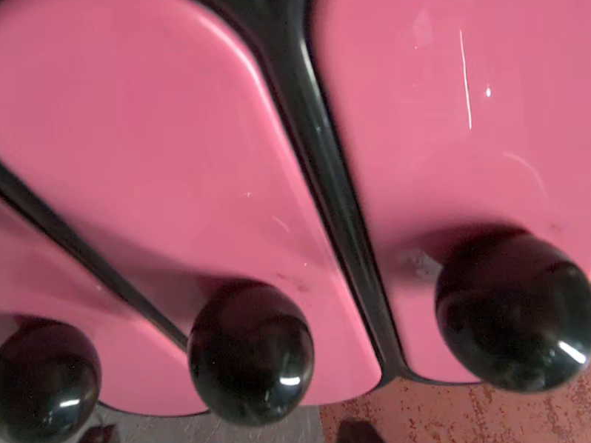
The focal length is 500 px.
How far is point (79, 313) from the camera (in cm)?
13.5
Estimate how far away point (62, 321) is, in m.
0.138
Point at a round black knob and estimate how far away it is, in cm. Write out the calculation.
Location: (518, 302)
Opposite edges: (465, 365), (570, 260)
Apparent size = √((570 - 465)² + (365 - 260)²) = 148 px
Real size ≈ 2.9 cm
Depth = focal length × real size / apparent size = 500 × 2.9 / 148 = 9.8 cm
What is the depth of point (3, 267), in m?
0.116
